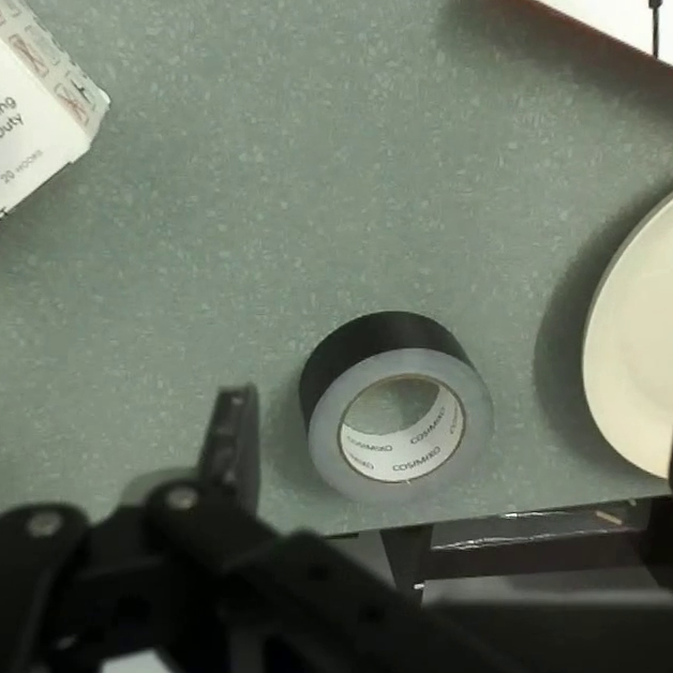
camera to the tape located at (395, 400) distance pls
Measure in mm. 543 millimetres
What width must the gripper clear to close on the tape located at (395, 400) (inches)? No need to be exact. 4 inches
